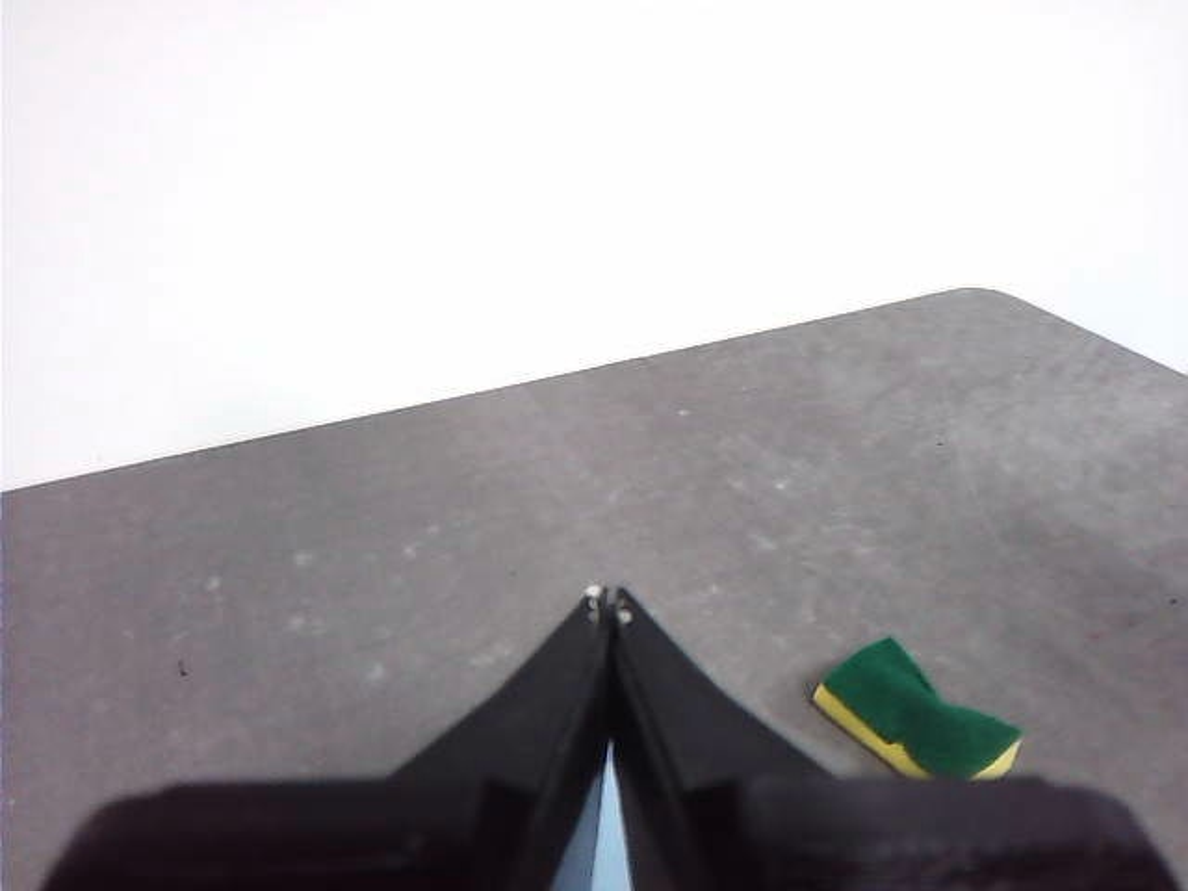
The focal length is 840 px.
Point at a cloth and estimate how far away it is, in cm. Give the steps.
Location: (919, 710)
Opposite edges: (886, 764), (937, 693)
Size in pixels = √((937 − 886)² + (764 − 693)²) = 87 px
Physical size ≈ 5.3 cm
Distance = focal length × physical size / size in pixels = 840 × 5.3 / 87 = 51.2 cm
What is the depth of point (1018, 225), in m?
1.140
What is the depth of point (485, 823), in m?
0.056
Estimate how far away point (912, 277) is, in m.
1.103
